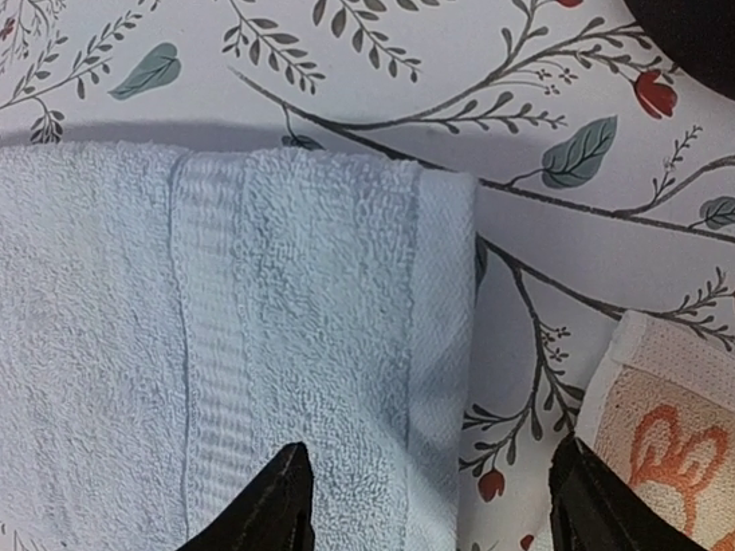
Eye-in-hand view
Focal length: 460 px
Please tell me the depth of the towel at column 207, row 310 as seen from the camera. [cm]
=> 12.6 centimeters.
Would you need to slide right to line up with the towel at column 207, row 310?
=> Nope.
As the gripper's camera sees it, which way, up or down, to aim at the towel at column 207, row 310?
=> Up.
